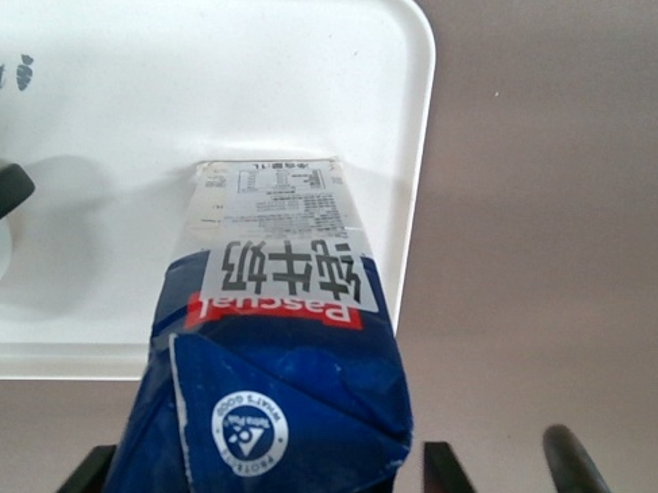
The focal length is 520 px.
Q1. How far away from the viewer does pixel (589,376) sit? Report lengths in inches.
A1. I'd estimate 14.1 inches.

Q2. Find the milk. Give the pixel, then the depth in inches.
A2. (277,341), 4.8 inches

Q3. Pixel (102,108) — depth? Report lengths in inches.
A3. 9.9 inches or so.

